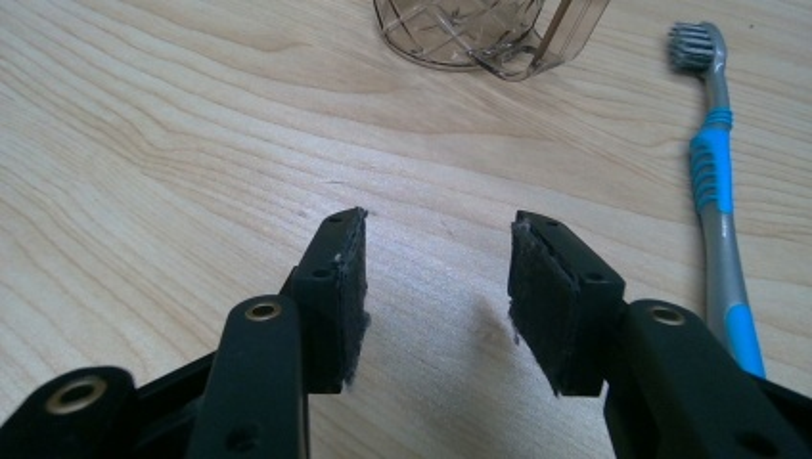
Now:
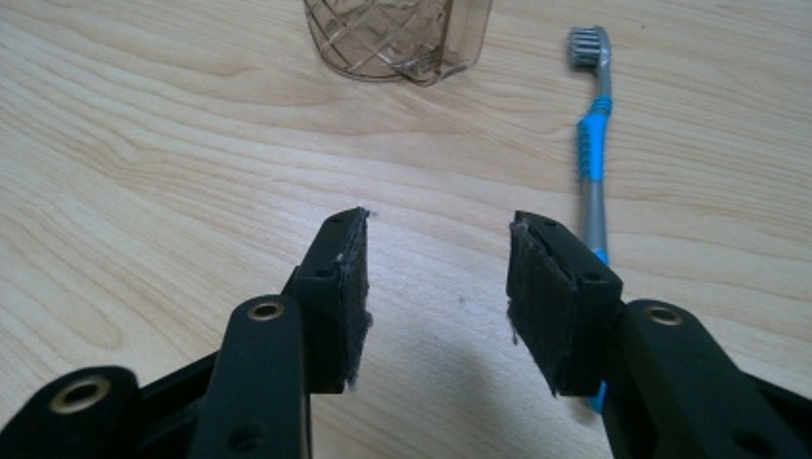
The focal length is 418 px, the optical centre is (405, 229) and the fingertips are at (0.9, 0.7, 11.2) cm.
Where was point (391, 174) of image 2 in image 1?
[471, 185]
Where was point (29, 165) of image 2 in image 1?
[39, 143]
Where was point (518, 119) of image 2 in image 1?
[615, 127]
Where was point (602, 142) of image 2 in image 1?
[728, 165]
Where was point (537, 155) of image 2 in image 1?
[641, 173]
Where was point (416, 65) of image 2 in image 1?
[499, 55]
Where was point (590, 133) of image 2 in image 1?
[713, 152]
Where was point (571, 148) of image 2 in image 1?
[681, 167]
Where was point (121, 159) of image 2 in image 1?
[149, 144]
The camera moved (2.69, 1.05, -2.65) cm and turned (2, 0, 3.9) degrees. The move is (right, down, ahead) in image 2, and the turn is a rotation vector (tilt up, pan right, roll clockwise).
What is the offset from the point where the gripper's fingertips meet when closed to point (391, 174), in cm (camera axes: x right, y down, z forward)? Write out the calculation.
In image 1: (471, 185)
Lens distortion: small
With the camera's turn undone = (471, 185) rotated by (-2, 0, -3.9) degrees = (468, 195)
Shift in x = 468 - 391 = 77 px
Pixels from centre = 468 - 405 = 63 px
Depth = (focal length * move right - pixels from centre * move ahead) / shift = (418 * 2.69 - 63 * (-2.65)) / 77 = (1124.42 - (-166.95)) / 77 = 1291.37 / 77 = 16.8 cm
Right of the camera = (x - centre x) * depth / focal length = (391 - 405) * 16.8 / 418 = -0.6 cm
Down from the camera = (y - centre y) * depth / focal length = (174 - 229) * 16.8 / 418 = -2.2 cm
From the fingertips = (right, down, depth) - fingertips = (-0.6, -2.2, 16.8) - (0.9, 0.7, 11.2) = (-1.5, -2.9, 5.6) cm
Between the fingers? no
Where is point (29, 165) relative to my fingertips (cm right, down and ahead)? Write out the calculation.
In image 1: (39, 143)
Lens distortion: small
With the camera's turn undone = (39, 143) rotated by (-2, 0, -3.9) degrees = (37, 183)
Shift in y = 183 - 165 = 18 px
Pixels from centre = 183 - 229 = -46 px
Depth = (focal length * move down - pixels from centre * move ahead) / shift = (418 * 1.05 - (-46) * (-2.65)) / 18 = (438.9 - 121.9) / 18 = 317 / 18 = 17.6 cm
Right of the camera ~ -16.0 cm
Down from the camera ~ -2.7 cm
From the fingertips = (right, down, depth) - fingertips = (-16.0, -2.7, 17.6) - (0.9, 0.7, 11.2) = (-16.9, -3.4, 6.4) cm
Between the fingers? no
